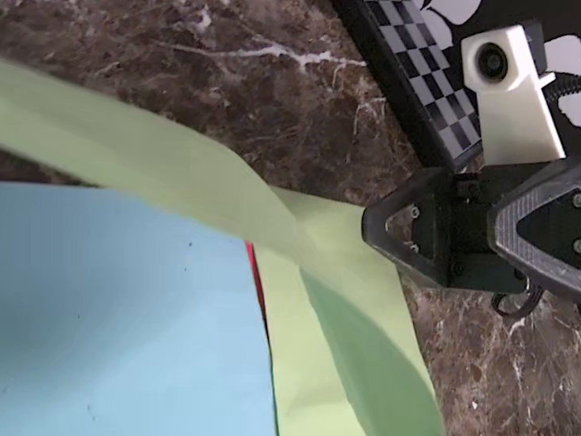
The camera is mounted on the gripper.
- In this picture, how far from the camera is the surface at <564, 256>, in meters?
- 0.226 m
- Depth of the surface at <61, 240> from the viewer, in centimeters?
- 30.5 cm
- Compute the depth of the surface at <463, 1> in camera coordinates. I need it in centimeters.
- 73.3 cm
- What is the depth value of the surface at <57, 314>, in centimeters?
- 28.9 cm
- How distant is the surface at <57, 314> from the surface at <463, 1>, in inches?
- 26.2 in
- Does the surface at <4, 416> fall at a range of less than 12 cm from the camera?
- no
